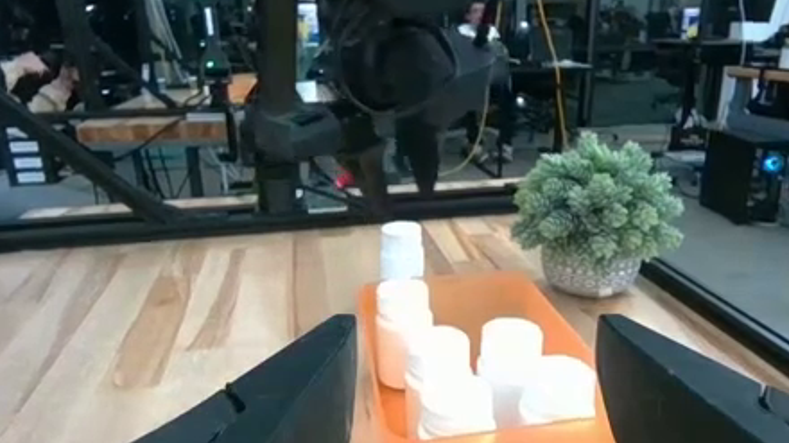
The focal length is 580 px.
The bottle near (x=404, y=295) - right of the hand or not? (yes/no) No
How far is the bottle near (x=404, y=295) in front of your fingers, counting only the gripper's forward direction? 27.1 cm
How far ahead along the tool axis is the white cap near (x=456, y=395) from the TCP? 16.2 cm
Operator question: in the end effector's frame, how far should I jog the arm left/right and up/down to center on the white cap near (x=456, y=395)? Right: 0.2 cm, down: 12.3 cm
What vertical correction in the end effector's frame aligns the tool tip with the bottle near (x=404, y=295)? Down: 11.6 cm
